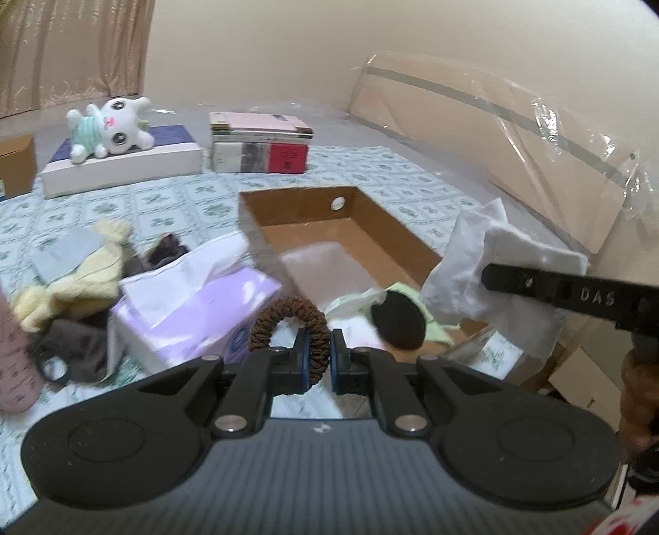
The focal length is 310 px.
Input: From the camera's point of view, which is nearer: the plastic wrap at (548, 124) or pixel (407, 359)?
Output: pixel (407, 359)
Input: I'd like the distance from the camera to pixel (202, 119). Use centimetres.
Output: about 103.9cm
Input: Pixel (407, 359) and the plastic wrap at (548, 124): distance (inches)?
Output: about 47.7in
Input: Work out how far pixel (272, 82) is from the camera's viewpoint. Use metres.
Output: about 1.423m
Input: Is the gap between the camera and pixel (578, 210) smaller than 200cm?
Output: yes
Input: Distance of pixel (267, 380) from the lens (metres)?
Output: about 0.084m
